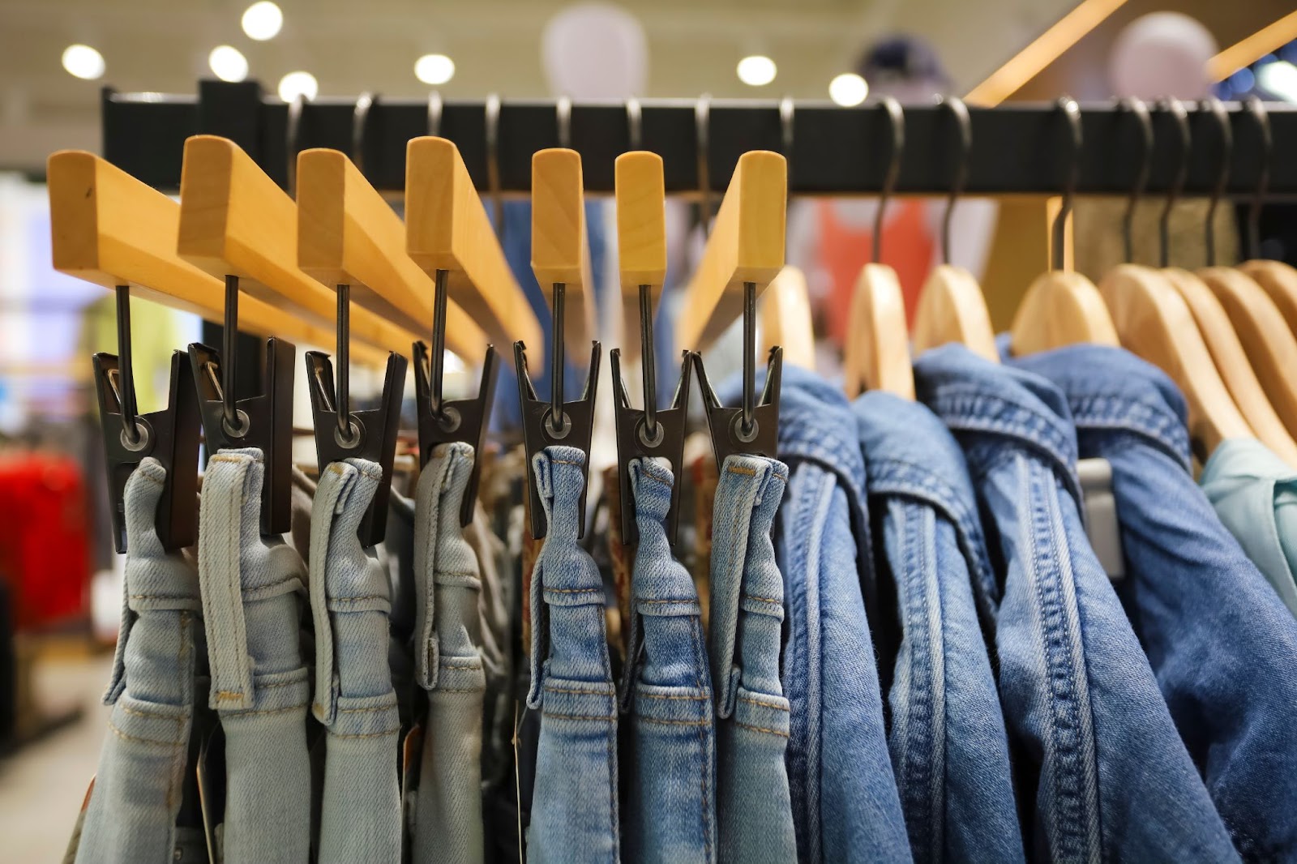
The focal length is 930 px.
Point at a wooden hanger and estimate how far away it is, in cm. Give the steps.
Location: (955, 283)
Endpoints: (952, 340), (955, 96)
Size in pixels = √((955 - 952)² + (340 - 96)²) = 244 px
Physical size ≈ 18.6 cm
Distance from the camera = focal length · physical size / size in pixels = 930 · 18.6 / 244 = 70.9 cm
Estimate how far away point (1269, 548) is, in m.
0.553
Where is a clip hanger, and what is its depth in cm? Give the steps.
Location: (644, 282)
Endpoints: (635, 103), (671, 542)
Size in pixels = √((671 - 635)² + (542 - 103)²) = 440 px
Physical size ≈ 22.1 cm
Distance from the camera = focal length · physical size / size in pixels = 930 · 22.1 / 440 = 46.7 cm
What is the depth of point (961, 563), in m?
0.525
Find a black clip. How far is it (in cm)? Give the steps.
Location: (148, 438)
Endpoints: (117, 288), (174, 548)
Size in pixels = √((174 - 117)² + (548 - 288)²) = 266 px
Physical size ≈ 13.7 cm
Distance from the camera = focal length · physical size / size in pixels = 930 · 13.7 / 266 = 47.9 cm
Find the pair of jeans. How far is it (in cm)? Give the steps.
Location: (570, 684)
Endpoints: (562, 446), (577, 863)
Size in pixels = √((577 - 562)² + (863 - 446)²) = 417 px
Physical size ≈ 20.1 cm
Distance from the camera = focal length · physical size / size in pixels = 930 · 20.1 / 417 = 44.8 cm
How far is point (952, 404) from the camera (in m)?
0.603
